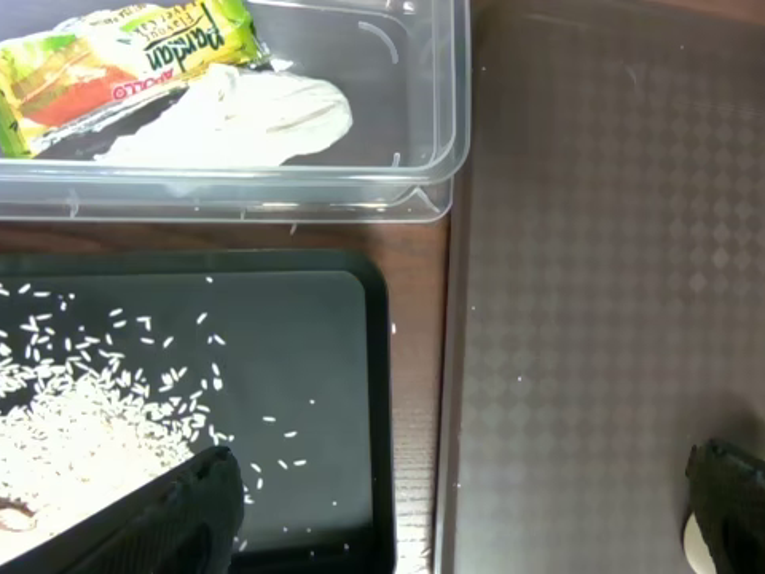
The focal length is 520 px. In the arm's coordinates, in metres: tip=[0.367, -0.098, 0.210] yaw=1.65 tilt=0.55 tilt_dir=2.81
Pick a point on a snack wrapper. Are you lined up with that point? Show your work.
Snack wrapper: pixel (77, 72)
Spot straight below the gripper: (371, 360)
Error right in the image ≈ -0.150 m
Error up in the image ≈ 0.147 m
Image right, in the arm's axes = (cos(yaw), sin(yaw)) = (cos(1.65), sin(1.65)) = (-0.079, 0.997)
Image up, in the arm's axes = (-sin(yaw), cos(yaw)) = (-0.997, -0.079)
Move = error right × image right + error up × image up = -0.150 × (-0.079, 0.997) + 0.147 × (-0.997, -0.079) = (-0.135, -0.161) m
Goal = tip + move = (0.367, -0.098) + (-0.135, -0.161) = (0.232, -0.259) m
Length of the move = √((-0.135)² + (-0.161)²) = 0.210 m
Lined up (within 0.02 m)? 0.210 ≥ 0.02, so no
